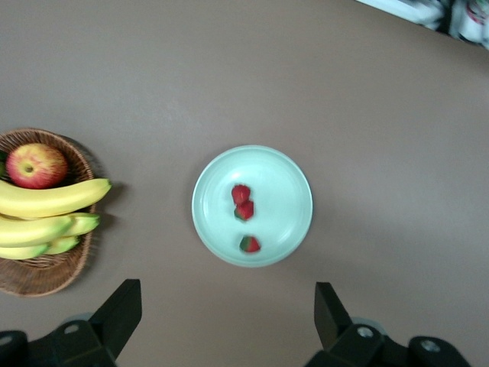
- What is the separation between the fingertips and the red strawberry at [250, 245]? Roughly is fine. Reply in plain English.
- Distance from the fingertips to the red strawberry at [250, 245]: 330 millimeters.
- How much space is there between your fingertips and the plate at [276, 180]? Roughly is fine. Reply in plain English.
- Distance from the fingertips to the plate at [276, 180]: 351 millimeters.
